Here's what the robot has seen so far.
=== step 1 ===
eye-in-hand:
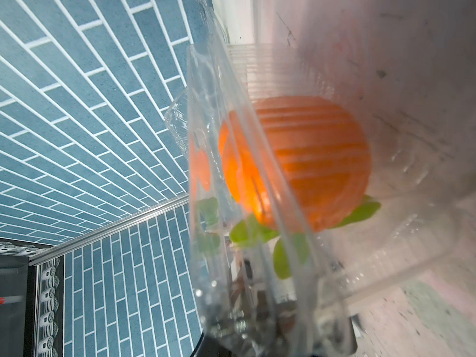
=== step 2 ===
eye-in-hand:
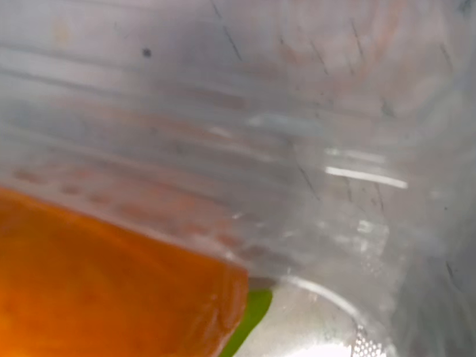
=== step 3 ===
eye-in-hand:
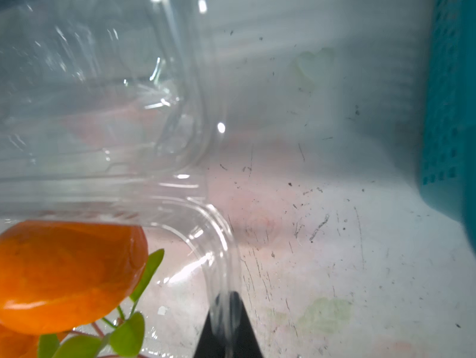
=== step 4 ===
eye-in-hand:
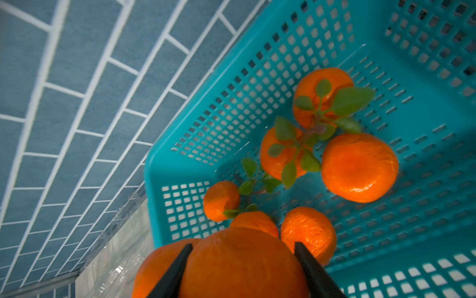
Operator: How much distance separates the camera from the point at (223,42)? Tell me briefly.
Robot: Around 0.243 m.
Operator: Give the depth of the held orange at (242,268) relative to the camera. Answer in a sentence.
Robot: It's roughly 0.068 m from the lens.
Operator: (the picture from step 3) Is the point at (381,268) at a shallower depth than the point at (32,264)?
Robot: No
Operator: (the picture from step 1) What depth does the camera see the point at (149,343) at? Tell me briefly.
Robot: 0.692 m from the camera.
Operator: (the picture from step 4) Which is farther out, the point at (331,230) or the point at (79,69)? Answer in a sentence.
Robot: My answer is the point at (79,69).
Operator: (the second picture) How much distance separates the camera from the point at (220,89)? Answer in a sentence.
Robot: The camera is 0.123 m from the point at (220,89).
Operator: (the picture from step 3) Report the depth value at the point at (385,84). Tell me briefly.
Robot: Roughly 0.204 m.
